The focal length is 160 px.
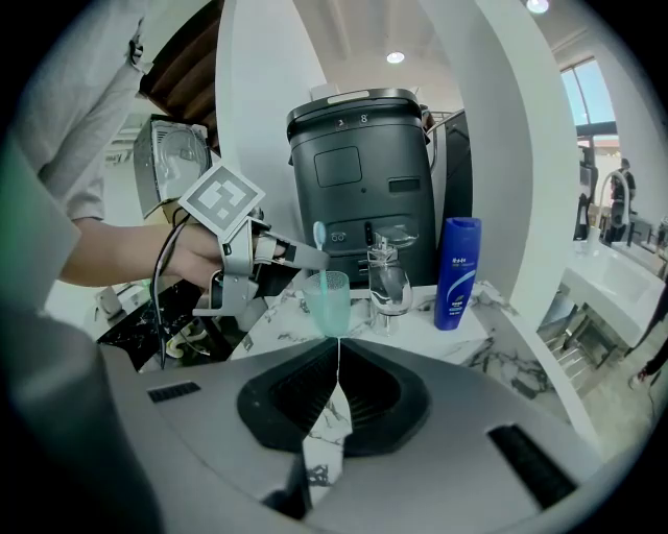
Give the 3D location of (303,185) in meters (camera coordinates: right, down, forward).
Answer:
(-0.138, -0.299, 0.570)

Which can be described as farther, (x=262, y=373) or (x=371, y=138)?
(x=371, y=138)

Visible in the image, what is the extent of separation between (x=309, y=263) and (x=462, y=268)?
0.207m

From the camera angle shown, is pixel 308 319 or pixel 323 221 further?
pixel 323 221

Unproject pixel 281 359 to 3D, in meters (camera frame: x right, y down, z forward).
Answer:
(-0.029, 0.050, 0.071)

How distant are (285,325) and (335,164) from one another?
0.520m

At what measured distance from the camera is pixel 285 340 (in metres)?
0.272

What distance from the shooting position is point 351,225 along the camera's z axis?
1.886ft

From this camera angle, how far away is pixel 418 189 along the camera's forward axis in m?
0.496

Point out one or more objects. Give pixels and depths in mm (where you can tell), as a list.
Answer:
- dark grey appliance (361,177): 502 mm
- blue bottle (456,274): 187 mm
- clear glass (389,288)
- teal cup (332,304): 246 mm

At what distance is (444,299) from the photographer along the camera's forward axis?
20.9 centimetres

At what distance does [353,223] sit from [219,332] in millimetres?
736

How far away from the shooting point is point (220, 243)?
0.413ft

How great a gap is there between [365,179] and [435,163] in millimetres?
526

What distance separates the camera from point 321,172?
1.704 feet

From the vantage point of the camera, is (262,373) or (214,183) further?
(214,183)

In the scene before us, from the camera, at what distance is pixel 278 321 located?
0.945 feet

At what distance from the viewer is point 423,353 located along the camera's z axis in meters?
0.212
